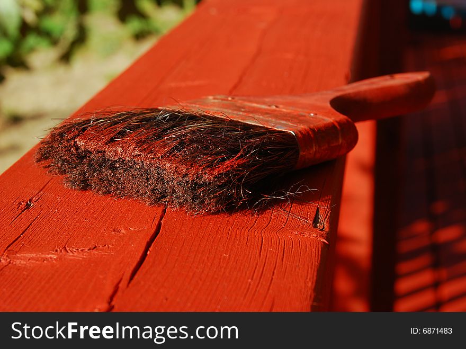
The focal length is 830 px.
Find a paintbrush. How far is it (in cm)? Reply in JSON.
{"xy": [220, 142], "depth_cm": 39.4}
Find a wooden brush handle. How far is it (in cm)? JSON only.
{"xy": [384, 96], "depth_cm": 48.8}
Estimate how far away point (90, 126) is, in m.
0.41
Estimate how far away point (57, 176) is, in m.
0.41
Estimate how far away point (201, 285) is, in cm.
34.3
